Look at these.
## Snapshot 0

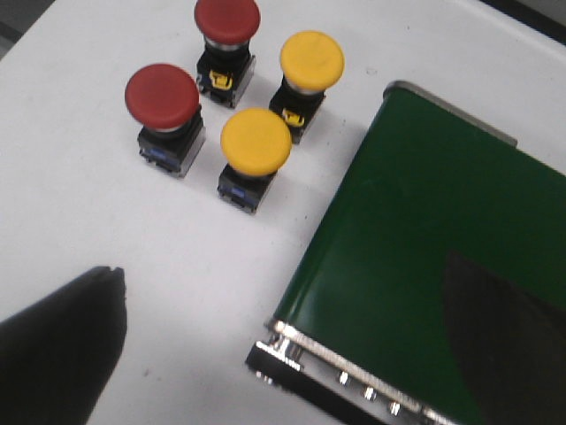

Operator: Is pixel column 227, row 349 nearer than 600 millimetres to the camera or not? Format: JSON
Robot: {"estimate": true}
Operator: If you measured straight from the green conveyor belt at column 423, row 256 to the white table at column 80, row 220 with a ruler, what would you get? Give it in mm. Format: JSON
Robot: {"estimate_mm": 211}
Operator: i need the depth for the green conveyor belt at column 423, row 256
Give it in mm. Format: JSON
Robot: {"estimate_mm": 231}
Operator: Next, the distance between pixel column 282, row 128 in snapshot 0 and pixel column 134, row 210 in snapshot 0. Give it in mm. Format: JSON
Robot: {"estimate_mm": 120}
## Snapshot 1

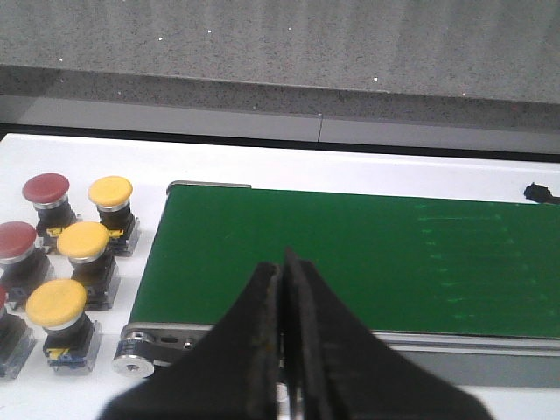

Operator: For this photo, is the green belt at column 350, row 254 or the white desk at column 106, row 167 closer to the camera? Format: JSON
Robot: {"estimate": "green belt"}
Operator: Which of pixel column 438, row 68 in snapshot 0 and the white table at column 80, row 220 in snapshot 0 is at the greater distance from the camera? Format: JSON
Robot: {"estimate": "pixel column 438, row 68 in snapshot 0"}
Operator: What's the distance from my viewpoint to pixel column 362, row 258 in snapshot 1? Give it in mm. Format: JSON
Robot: {"estimate_mm": 361}
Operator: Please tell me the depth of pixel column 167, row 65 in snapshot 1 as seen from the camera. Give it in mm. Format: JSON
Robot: {"estimate_mm": 543}
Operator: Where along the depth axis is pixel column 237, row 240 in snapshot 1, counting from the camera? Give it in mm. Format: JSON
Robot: {"estimate_mm": 367}
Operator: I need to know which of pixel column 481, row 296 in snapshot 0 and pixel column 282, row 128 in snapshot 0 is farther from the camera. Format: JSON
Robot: {"estimate": "pixel column 282, row 128 in snapshot 0"}
